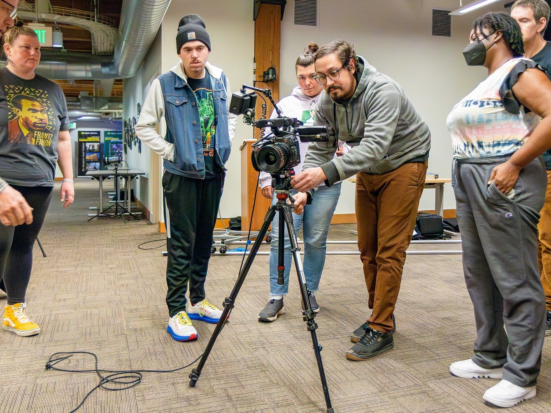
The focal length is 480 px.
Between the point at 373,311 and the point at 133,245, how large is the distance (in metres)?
3.33

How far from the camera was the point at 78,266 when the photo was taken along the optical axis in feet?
12.9

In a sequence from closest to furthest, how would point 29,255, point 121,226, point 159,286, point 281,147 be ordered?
point 281,147 → point 29,255 → point 159,286 → point 121,226

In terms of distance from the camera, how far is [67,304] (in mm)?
2881

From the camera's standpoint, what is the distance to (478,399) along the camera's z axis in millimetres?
1694

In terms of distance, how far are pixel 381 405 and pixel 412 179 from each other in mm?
909

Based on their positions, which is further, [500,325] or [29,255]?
[29,255]

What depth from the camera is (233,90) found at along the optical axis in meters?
5.70

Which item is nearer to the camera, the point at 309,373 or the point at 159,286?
the point at 309,373

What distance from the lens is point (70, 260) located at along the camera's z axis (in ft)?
13.6

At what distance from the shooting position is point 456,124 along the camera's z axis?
1.73 m

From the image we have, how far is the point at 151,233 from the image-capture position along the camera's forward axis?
5.69 meters

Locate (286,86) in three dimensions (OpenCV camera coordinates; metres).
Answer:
(0.14, -1.49, 5.95)

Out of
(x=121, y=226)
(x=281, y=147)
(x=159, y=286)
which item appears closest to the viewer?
(x=281, y=147)

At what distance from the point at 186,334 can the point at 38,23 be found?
20.8ft

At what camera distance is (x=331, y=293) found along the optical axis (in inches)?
122

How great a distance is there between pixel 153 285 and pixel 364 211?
1748mm

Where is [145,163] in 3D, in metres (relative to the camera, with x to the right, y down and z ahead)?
(-2.04, -0.68, 7.56)

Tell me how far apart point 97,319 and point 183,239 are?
775 millimetres

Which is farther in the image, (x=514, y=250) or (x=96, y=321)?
(x=96, y=321)

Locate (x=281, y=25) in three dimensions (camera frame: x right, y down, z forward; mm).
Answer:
(71, -2224, 5890)

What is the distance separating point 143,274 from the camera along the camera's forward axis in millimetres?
3625

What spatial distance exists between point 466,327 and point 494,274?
861 mm
